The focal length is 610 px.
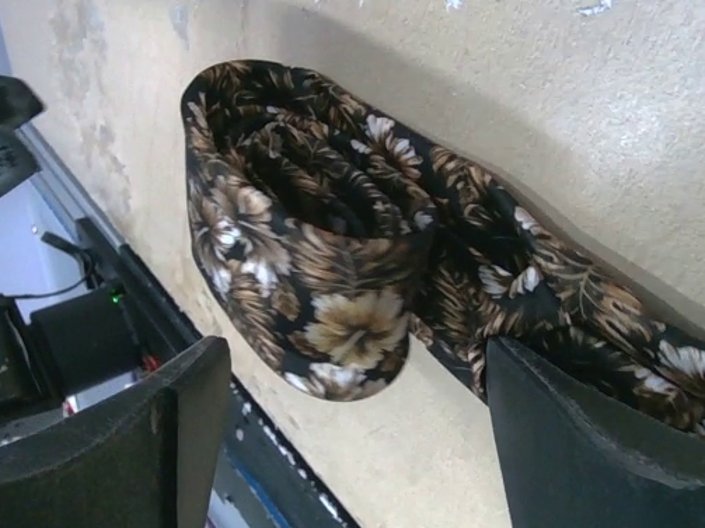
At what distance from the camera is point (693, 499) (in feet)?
0.180

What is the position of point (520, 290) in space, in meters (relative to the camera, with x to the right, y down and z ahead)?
(0.038, 0.006, 0.137)

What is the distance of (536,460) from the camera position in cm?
10.5

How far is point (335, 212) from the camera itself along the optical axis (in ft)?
0.514

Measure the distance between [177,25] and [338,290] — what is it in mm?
172

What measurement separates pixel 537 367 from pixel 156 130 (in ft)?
0.842

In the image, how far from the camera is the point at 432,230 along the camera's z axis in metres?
0.146

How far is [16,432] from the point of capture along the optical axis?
0.362 m

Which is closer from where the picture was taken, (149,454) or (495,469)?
(149,454)

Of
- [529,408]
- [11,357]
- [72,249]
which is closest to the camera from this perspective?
[529,408]

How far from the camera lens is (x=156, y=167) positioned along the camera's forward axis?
330mm

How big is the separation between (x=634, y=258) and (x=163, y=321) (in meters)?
0.324

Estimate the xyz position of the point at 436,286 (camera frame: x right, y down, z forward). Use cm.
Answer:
(2.2, 0.6, 15.8)

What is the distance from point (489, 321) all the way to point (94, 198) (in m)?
0.387

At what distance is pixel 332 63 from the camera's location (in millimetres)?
184

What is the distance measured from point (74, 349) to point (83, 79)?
0.169 meters

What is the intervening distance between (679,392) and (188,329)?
0.307 metres

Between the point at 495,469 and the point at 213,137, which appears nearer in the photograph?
the point at 213,137

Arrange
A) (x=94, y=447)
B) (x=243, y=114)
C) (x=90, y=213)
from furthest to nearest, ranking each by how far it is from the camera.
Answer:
(x=90, y=213) > (x=243, y=114) > (x=94, y=447)

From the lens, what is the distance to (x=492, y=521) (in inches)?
7.67

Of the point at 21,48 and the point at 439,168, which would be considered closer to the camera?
the point at 439,168

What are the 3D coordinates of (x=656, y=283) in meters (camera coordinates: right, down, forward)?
(0.063, 0.004, 0.124)

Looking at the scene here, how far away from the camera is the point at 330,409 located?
0.263 metres
